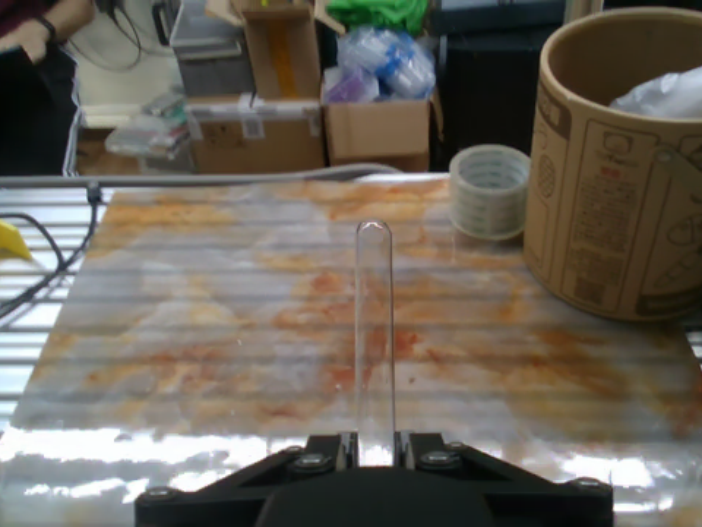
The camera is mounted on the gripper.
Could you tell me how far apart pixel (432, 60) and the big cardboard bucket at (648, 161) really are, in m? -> 1.67
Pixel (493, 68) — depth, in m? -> 2.02
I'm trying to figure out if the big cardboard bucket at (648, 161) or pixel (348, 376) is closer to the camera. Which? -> big cardboard bucket at (648, 161)
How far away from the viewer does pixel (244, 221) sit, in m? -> 0.78
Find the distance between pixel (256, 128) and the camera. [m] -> 2.09
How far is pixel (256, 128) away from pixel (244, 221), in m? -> 1.37
